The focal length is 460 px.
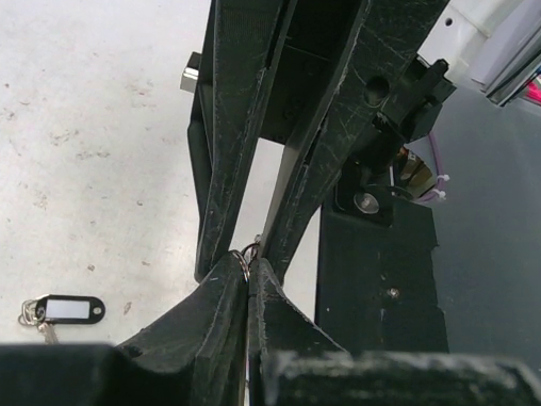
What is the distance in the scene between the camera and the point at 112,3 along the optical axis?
586 millimetres

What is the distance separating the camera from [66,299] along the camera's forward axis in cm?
34.1

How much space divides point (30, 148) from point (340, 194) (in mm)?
310

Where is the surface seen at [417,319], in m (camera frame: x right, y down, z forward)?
(0.142, 0.112, 0.443)

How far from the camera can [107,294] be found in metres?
0.357

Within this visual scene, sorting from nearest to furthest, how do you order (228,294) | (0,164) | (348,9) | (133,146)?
(228,294) → (348,9) → (0,164) → (133,146)

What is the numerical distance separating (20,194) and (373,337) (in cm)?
33.1

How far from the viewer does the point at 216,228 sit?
15.2cm

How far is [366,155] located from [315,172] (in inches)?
15.22

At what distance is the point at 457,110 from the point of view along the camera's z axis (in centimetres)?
71.7

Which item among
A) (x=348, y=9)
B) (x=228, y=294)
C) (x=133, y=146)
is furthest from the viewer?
(x=133, y=146)

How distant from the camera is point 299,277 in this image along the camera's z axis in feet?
1.406

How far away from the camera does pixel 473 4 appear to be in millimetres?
401

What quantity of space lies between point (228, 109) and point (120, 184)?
30.4cm

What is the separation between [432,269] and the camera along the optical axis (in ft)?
1.616

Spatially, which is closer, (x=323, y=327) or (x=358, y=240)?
(x=323, y=327)

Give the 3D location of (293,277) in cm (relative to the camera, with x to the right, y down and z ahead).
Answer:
(2.1, 6.9, 42.6)

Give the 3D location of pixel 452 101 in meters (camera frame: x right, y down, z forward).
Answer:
(0.284, -0.158, 0.727)

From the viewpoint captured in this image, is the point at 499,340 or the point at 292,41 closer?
the point at 292,41

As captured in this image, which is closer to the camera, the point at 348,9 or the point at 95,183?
the point at 348,9

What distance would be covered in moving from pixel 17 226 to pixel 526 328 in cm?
50.3

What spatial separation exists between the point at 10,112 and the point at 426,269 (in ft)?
1.455

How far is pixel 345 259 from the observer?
1.506 feet
